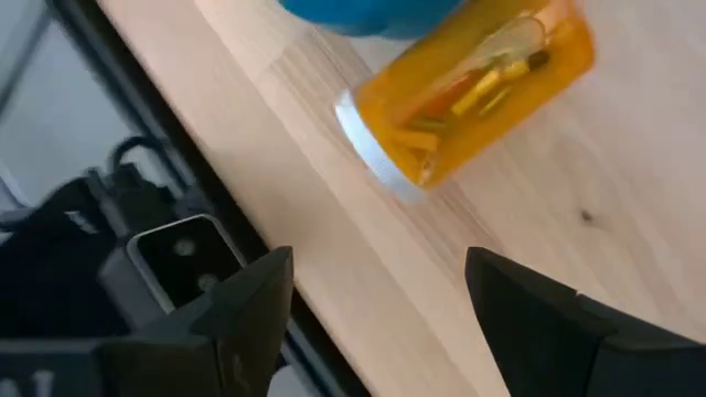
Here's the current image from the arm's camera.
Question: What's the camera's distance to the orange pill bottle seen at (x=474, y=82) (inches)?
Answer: roughly 4.1in

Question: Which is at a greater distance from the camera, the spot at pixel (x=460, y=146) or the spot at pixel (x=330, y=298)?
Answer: the spot at pixel (x=330, y=298)

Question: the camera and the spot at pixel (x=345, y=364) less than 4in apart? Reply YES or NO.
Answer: NO

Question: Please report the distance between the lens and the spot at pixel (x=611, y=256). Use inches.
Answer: roughly 4.9in

